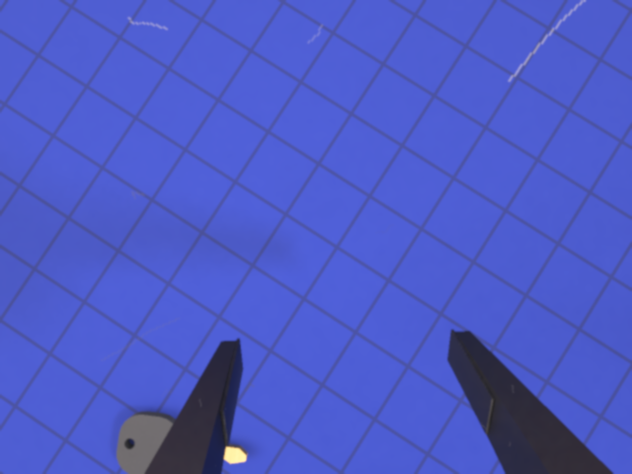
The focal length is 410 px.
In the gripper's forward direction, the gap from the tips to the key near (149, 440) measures 2.5 cm.
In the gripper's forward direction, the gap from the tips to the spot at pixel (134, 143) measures 7.7 cm.
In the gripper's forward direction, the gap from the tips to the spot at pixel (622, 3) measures 9.1 cm.
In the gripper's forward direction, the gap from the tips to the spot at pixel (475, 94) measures 7.8 cm.
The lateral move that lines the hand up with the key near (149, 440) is 6.9 cm to the left.
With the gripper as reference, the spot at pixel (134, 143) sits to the left.
